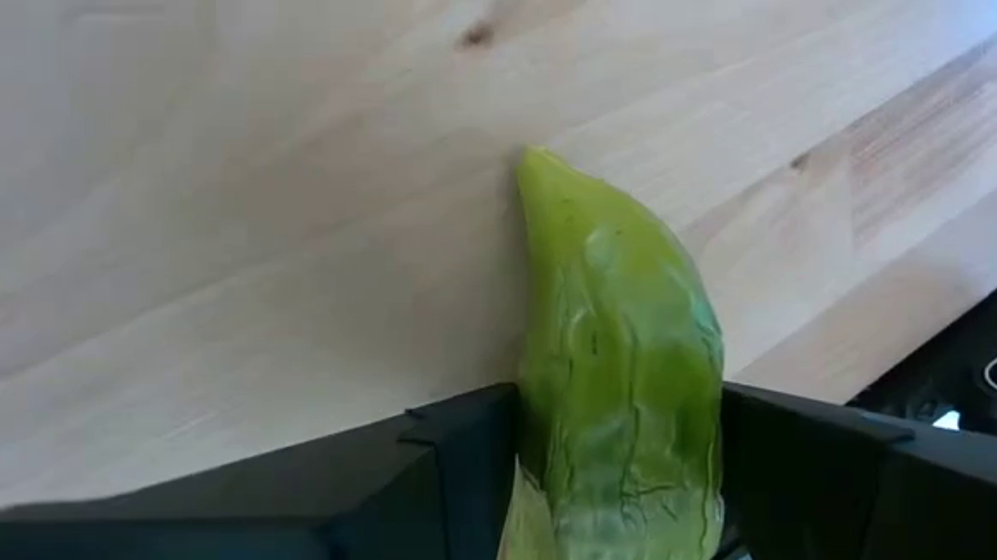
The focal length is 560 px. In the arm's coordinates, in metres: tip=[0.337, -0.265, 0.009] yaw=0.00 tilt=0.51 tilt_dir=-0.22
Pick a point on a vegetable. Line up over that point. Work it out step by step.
Vegetable: at (610, 378)
Going straight down, the gripper lands at: (605, 412)
Error right in the image ≈ -0.009 m
Error up in the image ≈ 0.019 m
Image right, in the arm's axes = (cos(yaw), sin(yaw)) = (cos(0.00), sin(0.00)) = (1.000, 0.000)
Image up, in the arm's axes = (-sin(yaw), cos(yaw)) = (0.000, 1.000)
Move = error right · image right + error up · image up = -0.009 · (1.000, 0.000) + 0.019 · (0.000, 1.000) = (-0.009, 0.019) m
Goal = tip + move = (0.337, -0.265) + (-0.009, 0.019) = (0.328, -0.246) m
Length of the move = √((-0.009)² + 0.019²) = 0.021 m
Already lined up (within 0.02 m)? 0.021 ≥ 0.02, so no
